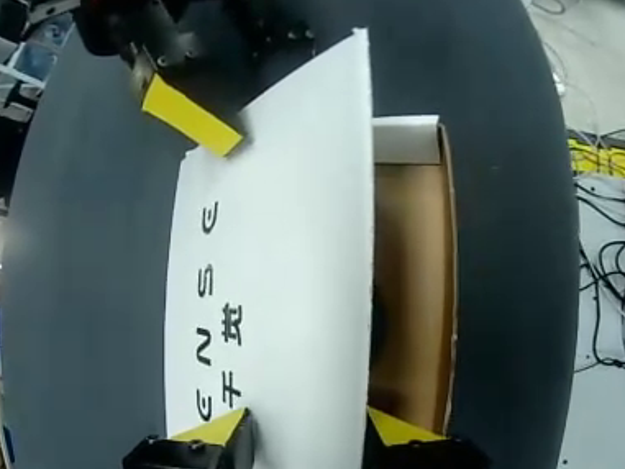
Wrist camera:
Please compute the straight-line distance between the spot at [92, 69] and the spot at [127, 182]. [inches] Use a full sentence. The actual distance between the spot at [92, 69] and the spot at [127, 182] is close to 10.2 in.
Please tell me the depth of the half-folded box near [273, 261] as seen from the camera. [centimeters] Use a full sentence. The camera is separated from the half-folded box near [273, 261] by 11.9 cm.
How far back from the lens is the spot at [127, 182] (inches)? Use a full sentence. Relative to the camera, the spot at [127, 182] sits at a depth of 11.0 in.
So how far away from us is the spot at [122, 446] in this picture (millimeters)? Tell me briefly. The depth of the spot at [122, 446] is 232 mm.
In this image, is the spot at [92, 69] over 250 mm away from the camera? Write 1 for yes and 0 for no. 1
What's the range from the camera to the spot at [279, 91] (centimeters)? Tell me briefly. The spot at [279, 91] is at a depth of 12.9 cm.
